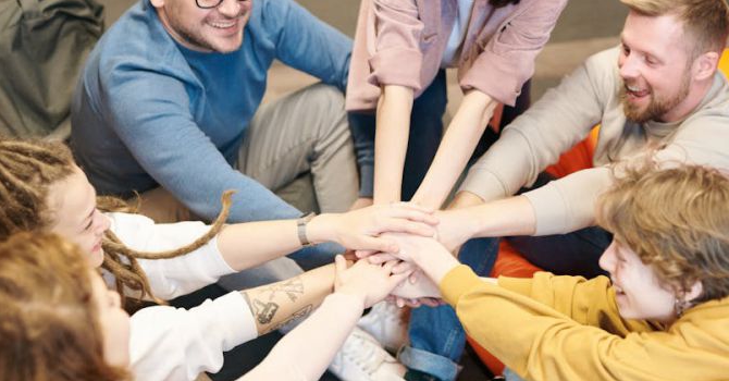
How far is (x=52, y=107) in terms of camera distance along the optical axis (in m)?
3.15

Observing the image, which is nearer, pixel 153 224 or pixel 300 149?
pixel 153 224

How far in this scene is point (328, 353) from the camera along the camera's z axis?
1960 millimetres

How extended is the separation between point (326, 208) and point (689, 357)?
1.35 meters

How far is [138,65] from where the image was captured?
254 cm

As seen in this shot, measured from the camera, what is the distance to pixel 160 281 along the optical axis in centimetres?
233

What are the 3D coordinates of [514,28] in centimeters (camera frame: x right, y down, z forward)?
(36, -39, 262)

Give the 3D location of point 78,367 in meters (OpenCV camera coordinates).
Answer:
(-0.39, 0.24, 1.49)

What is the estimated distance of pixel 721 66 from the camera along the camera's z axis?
3.10 meters

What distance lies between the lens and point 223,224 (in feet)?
7.71

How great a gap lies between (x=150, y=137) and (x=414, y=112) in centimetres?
74

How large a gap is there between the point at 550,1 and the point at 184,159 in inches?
36.8

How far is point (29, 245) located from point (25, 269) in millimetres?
68

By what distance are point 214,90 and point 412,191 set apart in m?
0.60

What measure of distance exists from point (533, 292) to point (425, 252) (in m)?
0.24

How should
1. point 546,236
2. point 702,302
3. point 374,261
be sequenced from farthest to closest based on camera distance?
point 546,236 → point 374,261 → point 702,302

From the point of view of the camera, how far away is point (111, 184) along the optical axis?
2879 millimetres

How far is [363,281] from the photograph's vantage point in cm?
226

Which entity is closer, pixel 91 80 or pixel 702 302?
pixel 702 302

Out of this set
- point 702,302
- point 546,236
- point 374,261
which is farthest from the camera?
point 546,236

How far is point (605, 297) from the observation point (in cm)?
211

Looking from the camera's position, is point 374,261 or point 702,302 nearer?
point 702,302

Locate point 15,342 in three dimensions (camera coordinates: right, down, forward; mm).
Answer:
(-455, 198, 1437)
